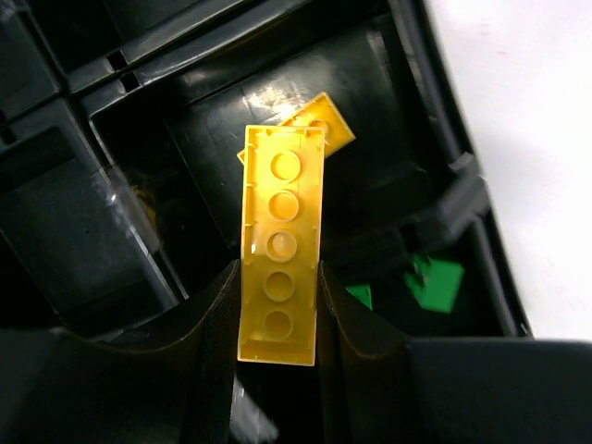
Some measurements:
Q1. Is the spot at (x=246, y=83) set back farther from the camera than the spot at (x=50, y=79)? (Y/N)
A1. Y

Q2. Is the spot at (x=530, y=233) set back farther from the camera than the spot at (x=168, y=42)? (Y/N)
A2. Y

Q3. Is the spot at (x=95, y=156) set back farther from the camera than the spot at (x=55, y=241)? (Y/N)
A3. N

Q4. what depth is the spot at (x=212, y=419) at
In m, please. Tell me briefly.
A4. Roughly 0.095 meters from the viewpoint.

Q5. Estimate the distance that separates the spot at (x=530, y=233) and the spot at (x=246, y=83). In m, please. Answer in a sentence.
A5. It's about 0.211 meters.

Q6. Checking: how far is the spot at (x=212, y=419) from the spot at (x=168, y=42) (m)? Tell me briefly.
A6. Best guess: 0.143 meters.

